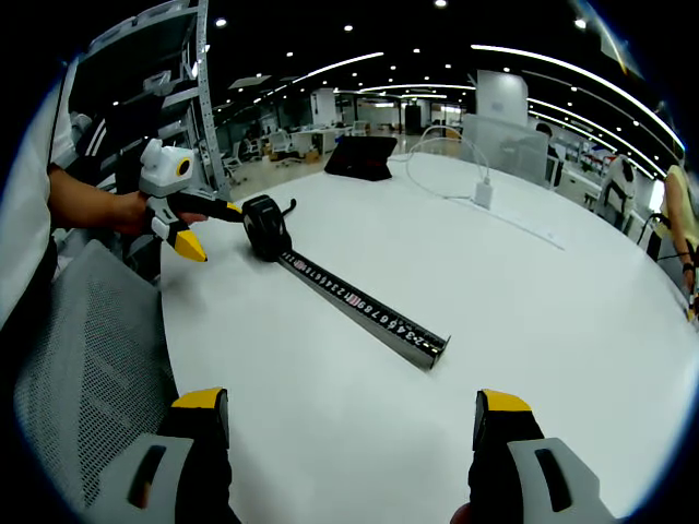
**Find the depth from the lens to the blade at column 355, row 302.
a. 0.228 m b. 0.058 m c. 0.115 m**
a

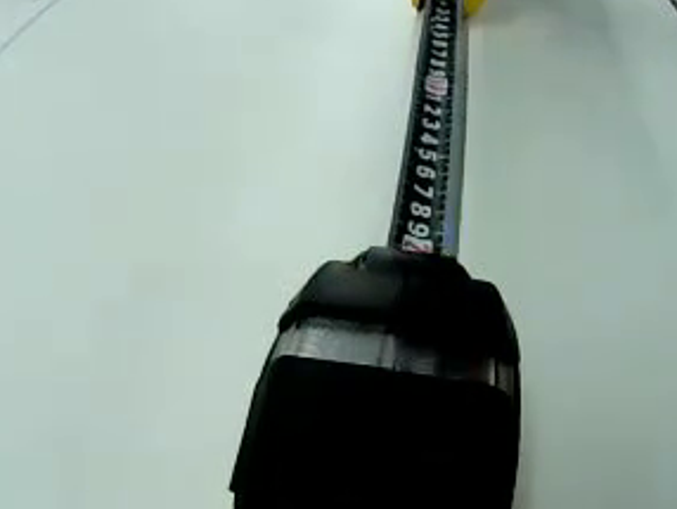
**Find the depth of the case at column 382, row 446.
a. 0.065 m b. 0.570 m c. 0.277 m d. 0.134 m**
a

